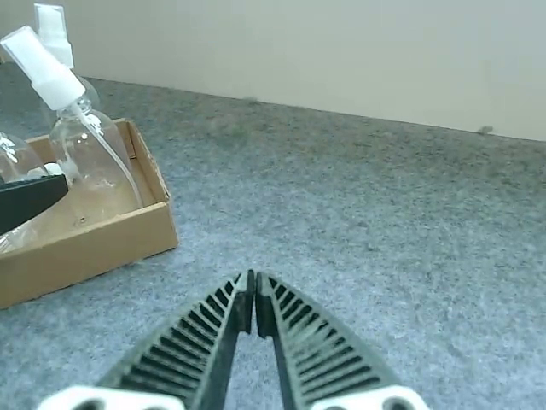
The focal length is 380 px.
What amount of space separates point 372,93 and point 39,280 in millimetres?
351

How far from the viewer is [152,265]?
0.269 m

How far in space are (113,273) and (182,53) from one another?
32.3 centimetres

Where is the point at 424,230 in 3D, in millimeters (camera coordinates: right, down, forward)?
(106, 18, 289)

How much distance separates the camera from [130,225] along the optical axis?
249 mm

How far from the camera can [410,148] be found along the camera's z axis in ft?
1.246

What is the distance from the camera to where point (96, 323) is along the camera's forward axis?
233mm

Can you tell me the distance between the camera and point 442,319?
0.751 ft

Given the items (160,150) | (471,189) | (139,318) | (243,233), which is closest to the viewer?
(139,318)

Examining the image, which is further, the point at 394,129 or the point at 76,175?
the point at 394,129

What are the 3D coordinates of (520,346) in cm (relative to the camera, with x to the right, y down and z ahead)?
(13.2, 7.8, 21.4)

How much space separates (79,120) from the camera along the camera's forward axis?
0.763ft

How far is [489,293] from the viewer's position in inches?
9.55

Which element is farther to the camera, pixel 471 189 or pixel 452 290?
pixel 471 189

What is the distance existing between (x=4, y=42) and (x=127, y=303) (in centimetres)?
16.2

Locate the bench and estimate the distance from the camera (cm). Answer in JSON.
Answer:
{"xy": [384, 214], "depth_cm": 30.4}

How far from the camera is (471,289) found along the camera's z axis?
245 mm

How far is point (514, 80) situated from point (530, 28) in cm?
4.7
